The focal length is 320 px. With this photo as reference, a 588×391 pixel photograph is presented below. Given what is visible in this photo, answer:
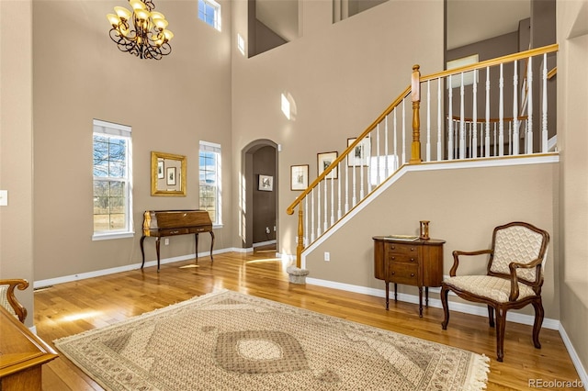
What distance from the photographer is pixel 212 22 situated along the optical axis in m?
7.48

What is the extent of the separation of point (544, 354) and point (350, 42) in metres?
5.53

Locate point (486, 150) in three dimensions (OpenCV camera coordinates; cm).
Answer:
(201, -46, 334)

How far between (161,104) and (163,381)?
5.34 m

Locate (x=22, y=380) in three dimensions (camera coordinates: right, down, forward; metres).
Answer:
(-0.90, 0.61, 1.06)

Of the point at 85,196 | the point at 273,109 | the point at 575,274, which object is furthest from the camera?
the point at 273,109

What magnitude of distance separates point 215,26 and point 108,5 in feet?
8.40

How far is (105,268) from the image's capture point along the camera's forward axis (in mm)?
5309

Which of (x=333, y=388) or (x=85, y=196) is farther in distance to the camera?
(x=85, y=196)

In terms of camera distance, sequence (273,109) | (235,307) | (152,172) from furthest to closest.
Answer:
1. (273,109)
2. (152,172)
3. (235,307)

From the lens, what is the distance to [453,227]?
141 inches

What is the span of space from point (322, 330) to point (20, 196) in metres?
2.99

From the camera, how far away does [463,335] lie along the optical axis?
290 centimetres

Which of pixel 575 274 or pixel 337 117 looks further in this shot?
pixel 337 117

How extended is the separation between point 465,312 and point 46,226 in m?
5.63

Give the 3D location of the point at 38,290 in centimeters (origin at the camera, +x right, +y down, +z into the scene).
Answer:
(-347, 129, 435)

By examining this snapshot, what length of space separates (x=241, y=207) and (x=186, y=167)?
5.40ft

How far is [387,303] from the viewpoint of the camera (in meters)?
3.59

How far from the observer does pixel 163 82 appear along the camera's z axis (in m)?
6.25

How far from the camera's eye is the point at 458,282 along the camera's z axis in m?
2.86

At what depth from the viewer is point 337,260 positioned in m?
4.45

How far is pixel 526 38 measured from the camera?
317 inches
